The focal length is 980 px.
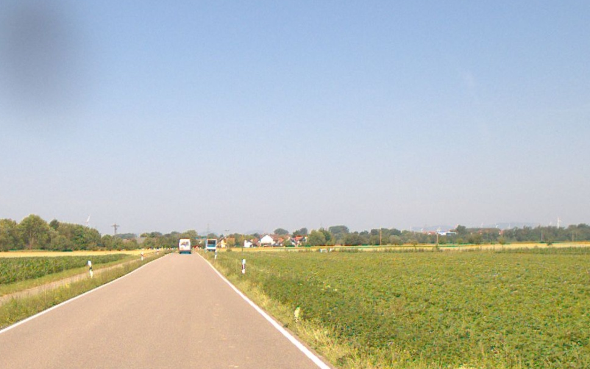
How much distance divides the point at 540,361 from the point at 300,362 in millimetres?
3316

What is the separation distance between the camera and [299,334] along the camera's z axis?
1763cm

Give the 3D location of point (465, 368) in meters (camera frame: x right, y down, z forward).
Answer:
(1.72, 1.77, 10.03)

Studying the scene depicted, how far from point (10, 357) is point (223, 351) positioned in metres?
3.17

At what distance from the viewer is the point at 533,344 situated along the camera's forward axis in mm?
13812

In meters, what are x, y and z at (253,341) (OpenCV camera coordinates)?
(-0.67, 2.45, 15.99)

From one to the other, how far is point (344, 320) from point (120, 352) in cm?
346

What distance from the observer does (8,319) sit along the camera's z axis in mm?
21374

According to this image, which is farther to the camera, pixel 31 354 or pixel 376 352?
pixel 31 354

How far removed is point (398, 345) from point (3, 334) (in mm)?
9530

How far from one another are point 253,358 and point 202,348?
156 cm

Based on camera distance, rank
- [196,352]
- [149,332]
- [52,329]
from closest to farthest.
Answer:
[196,352], [149,332], [52,329]

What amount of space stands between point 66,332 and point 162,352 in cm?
469

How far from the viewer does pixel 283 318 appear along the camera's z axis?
2112cm

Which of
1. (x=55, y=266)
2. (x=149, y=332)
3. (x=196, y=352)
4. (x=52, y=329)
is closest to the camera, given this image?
(x=196, y=352)

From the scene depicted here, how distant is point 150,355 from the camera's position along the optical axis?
44.8 ft

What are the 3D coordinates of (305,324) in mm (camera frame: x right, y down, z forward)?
(187, 2442, 18019)

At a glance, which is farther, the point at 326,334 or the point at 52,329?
the point at 52,329

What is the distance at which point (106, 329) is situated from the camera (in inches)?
730

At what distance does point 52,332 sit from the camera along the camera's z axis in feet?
59.8

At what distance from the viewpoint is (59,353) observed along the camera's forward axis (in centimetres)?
1454

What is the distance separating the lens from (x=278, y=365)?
12841 mm
